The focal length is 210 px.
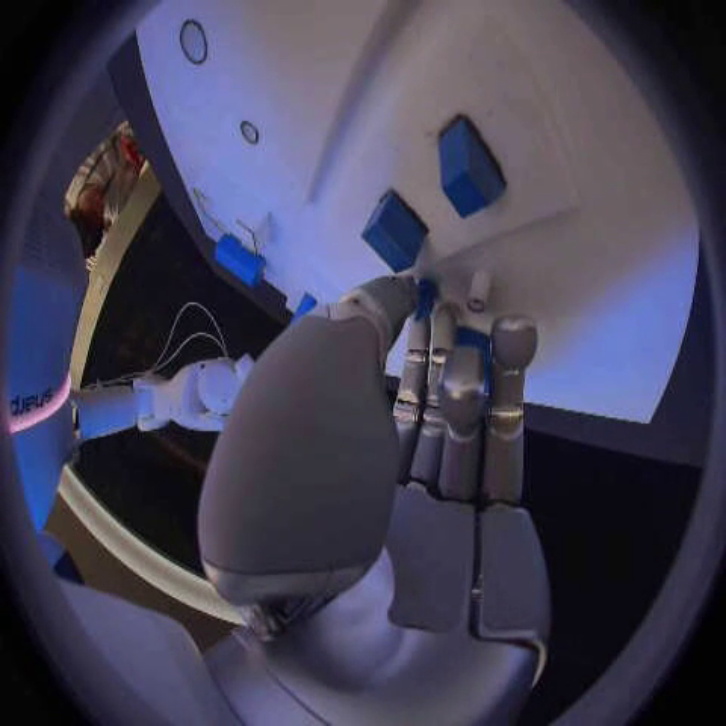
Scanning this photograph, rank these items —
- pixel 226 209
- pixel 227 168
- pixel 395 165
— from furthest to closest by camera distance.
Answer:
pixel 226 209
pixel 227 168
pixel 395 165

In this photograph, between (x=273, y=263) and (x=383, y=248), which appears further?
(x=273, y=263)

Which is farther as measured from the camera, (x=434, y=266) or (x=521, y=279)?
(x=434, y=266)

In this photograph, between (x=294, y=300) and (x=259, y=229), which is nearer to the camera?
(x=259, y=229)

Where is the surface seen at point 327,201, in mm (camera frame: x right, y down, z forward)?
(-21, -71, 98)

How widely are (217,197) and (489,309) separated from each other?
212 mm

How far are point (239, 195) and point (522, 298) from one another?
0.618 ft

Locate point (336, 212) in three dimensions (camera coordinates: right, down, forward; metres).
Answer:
(-0.016, -0.068, 0.102)

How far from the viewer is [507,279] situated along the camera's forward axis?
0.078 m

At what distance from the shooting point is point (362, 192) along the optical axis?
0.266 feet

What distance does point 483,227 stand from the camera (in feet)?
0.201

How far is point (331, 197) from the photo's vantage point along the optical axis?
0.094m

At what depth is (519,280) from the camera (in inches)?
2.92

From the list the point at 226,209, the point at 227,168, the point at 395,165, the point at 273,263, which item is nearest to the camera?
the point at 395,165

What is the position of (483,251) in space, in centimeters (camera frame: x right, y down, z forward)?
(5.2, -3.9, 7.6)

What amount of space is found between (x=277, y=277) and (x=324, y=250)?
13.7cm

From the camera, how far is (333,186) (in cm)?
8.7

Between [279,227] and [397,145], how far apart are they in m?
0.125

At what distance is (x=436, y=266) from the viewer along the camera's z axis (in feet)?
0.330

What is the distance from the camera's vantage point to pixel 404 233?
0.072 metres

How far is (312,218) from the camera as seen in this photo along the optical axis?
0.385 feet

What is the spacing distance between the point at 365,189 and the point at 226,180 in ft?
0.367

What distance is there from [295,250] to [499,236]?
15.7 cm
